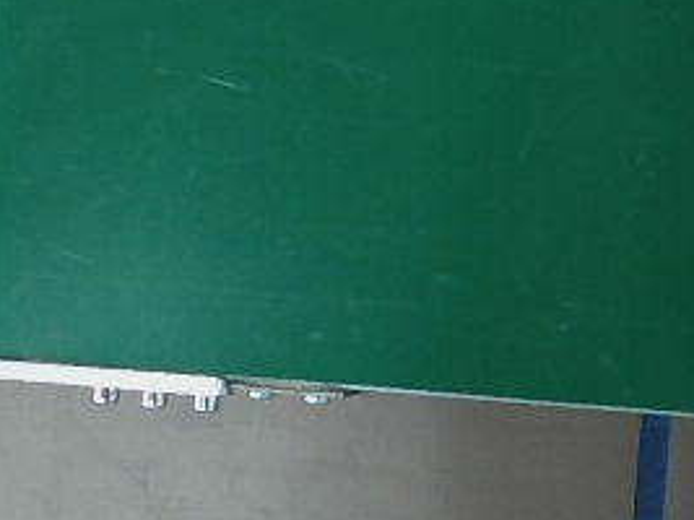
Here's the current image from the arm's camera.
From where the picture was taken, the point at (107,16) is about 0.337 m away.
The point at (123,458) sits 0.402 m from the camera.
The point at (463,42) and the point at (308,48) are 0.042 m apart.
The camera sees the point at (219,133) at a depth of 0.334 m.
